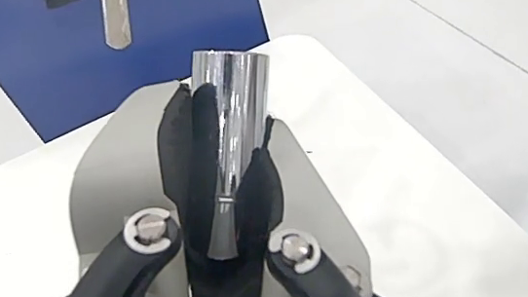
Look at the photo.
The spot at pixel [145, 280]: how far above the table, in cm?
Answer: 31 centimetres
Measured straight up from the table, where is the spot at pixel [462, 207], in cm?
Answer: 0 centimetres
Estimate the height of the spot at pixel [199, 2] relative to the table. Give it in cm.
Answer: 8 centimetres
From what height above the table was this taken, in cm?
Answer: 37 centimetres
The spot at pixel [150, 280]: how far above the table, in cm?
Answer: 31 centimetres
